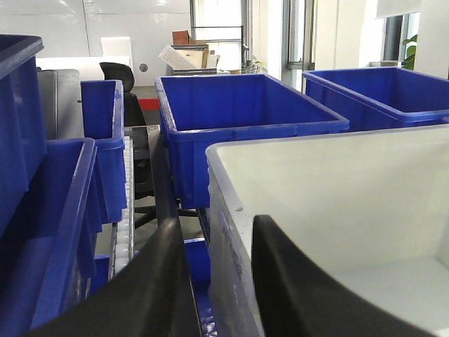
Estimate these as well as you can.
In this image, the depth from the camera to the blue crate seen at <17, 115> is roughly 0.41 m.
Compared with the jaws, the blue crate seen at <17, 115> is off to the left.
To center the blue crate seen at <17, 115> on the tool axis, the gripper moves 0.23 m left and 0.04 m down.
